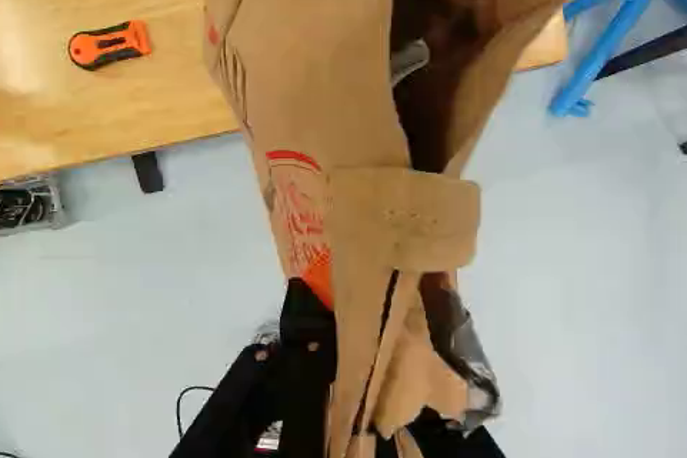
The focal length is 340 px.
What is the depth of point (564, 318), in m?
1.22
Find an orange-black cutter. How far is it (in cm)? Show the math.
Pixel: (110, 44)
Opposite edges: (69, 55), (148, 37)
Span in the image = √((148 - 69)² + (55 - 37)²) = 81 px
Physical span ≈ 10.8 cm
Distance = focal length · physical span / span in the image = 340 · 10.8 / 81 = 45.3 cm
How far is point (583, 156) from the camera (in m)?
1.18
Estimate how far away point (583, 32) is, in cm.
115.6
